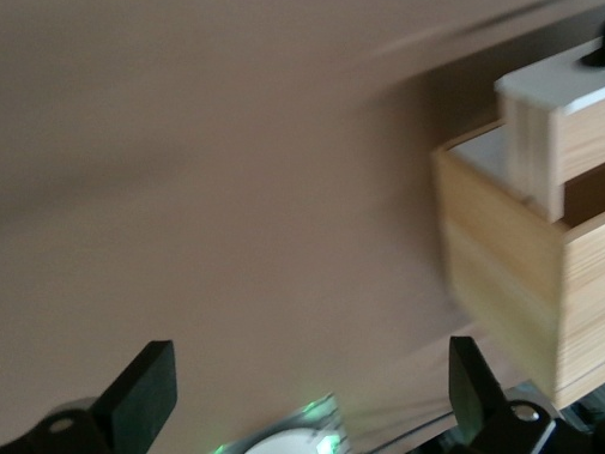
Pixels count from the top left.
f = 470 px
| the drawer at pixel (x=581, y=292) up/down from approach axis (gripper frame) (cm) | down by 7 |
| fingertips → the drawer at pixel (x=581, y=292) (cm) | 34 |
